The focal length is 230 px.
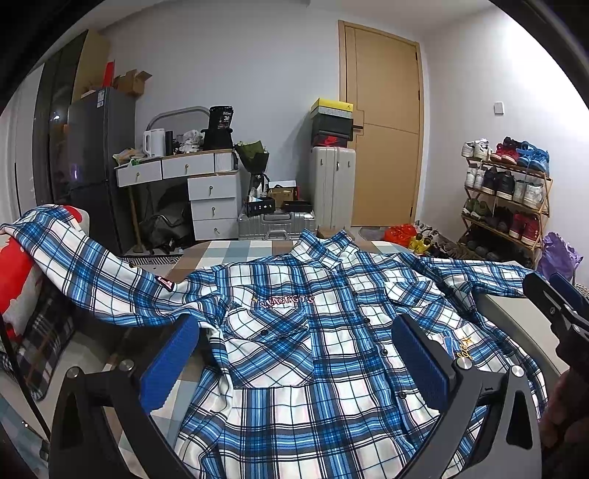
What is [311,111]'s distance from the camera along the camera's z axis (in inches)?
59.74

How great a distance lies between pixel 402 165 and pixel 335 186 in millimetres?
948

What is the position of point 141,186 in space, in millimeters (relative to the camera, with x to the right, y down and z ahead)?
(-1278, -554, 1559)

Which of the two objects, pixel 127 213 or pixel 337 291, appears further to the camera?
pixel 127 213

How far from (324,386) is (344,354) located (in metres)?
0.065

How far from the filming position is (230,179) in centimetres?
136.0

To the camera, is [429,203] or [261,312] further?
[429,203]

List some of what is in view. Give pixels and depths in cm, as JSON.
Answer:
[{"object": "black bag", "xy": [220, 122], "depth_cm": 121.4}]

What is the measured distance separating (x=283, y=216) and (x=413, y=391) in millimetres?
1133

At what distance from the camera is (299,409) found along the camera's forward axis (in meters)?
0.212

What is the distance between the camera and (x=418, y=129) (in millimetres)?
1713

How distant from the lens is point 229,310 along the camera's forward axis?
0.339m

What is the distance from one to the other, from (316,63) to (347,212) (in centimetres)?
130.3

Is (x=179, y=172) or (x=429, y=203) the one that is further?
(x=429, y=203)

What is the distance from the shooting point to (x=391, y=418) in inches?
7.50

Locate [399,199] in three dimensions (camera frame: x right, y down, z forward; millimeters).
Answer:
(1030, -514, 2015)

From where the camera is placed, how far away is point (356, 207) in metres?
2.006

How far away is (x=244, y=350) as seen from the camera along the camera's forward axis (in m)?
0.290
